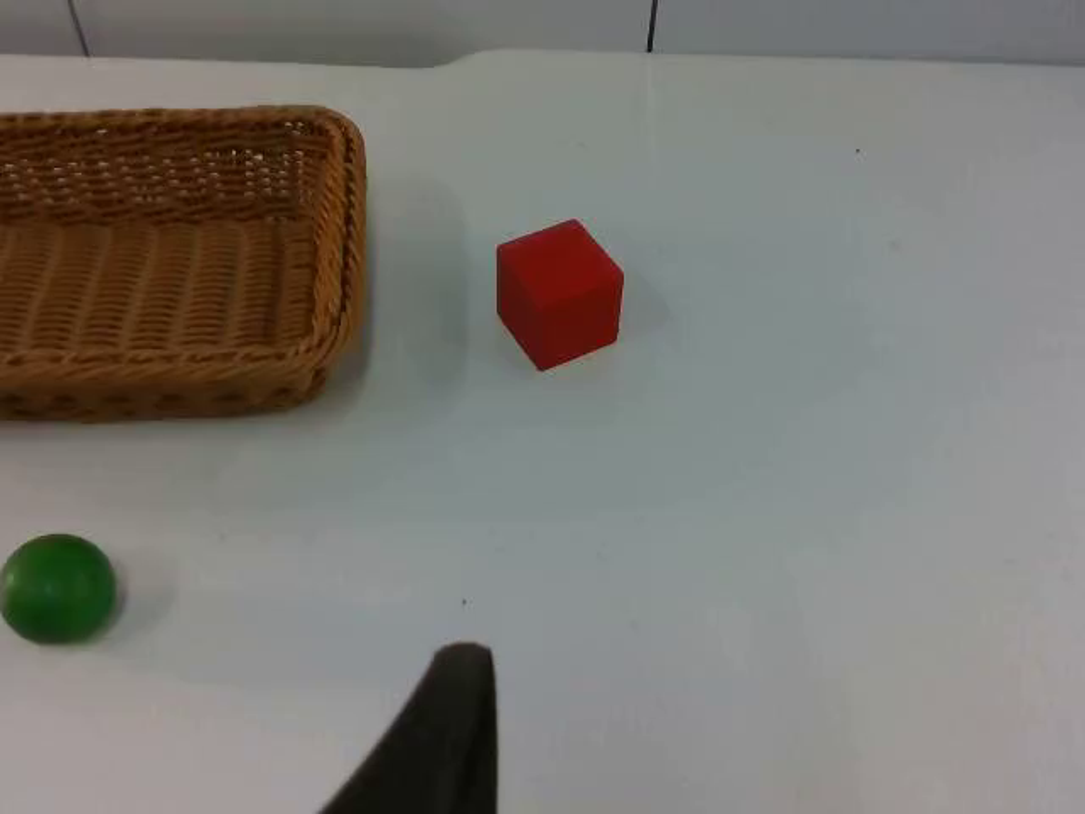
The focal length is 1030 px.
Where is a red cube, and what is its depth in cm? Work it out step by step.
Position in the image: (560, 292)
Opposite edges: (539, 231), (582, 355)
Apparent size = √((582 − 539)² + (355 − 231)²) = 131 px
Actual size ≈ 6.5 cm
Depth = focal length × actual size ÷ apparent size = 1030 × 6.5 ÷ 131 = 51.1 cm
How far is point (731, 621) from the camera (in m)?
0.43
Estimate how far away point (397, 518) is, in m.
0.46
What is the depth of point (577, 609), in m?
0.43
